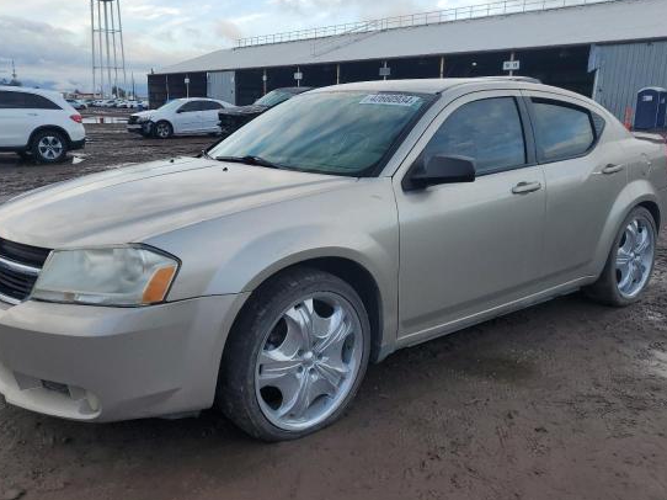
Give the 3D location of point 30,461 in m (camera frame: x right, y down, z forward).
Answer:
(-1.31, 0.91, 2.78)

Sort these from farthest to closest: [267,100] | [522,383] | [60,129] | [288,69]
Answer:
[288,69]
[267,100]
[60,129]
[522,383]

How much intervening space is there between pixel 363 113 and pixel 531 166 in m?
1.08

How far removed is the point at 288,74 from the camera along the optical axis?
49108 millimetres

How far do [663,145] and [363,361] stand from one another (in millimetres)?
3461

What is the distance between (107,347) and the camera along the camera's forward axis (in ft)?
7.99

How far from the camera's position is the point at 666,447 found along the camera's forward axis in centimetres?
302

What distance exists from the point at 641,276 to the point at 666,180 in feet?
2.55

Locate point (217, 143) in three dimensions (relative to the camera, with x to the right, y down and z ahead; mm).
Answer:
(-801, -732, 4486)

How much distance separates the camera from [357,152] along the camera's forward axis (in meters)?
3.50

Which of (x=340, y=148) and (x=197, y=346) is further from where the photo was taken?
(x=340, y=148)

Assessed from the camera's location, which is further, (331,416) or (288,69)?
(288,69)

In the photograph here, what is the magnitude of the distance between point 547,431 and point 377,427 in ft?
2.66

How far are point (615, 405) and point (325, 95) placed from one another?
2502mm

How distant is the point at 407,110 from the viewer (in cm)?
363

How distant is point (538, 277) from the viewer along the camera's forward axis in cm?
407

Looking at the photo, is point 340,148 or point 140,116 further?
point 140,116

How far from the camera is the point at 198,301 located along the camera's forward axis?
256 centimetres

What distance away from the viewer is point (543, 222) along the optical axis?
3.98m

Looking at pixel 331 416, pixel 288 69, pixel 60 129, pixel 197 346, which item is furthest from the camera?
pixel 288 69

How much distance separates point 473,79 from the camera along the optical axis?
4025 mm

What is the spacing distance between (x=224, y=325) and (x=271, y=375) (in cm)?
38

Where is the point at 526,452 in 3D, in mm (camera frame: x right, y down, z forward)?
(868, 913, 2947)
